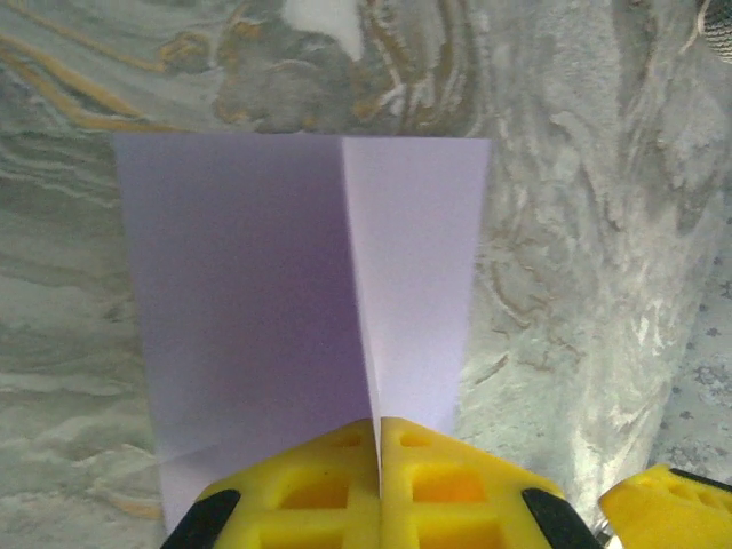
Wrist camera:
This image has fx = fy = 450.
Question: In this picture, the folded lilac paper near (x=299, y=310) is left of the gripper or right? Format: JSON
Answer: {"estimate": "left"}

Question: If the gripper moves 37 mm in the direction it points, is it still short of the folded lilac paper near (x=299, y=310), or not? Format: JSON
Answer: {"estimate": false}

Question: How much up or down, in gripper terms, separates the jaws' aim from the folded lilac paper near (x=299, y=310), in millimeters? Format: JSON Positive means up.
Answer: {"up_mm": 17}

